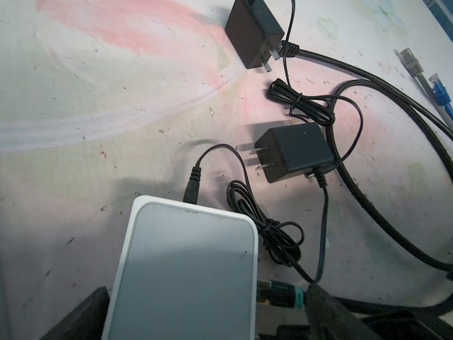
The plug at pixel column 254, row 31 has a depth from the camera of 18cm.
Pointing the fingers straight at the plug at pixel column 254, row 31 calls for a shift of 5cm right and 12cm up.
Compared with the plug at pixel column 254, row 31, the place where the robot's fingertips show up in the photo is lower.
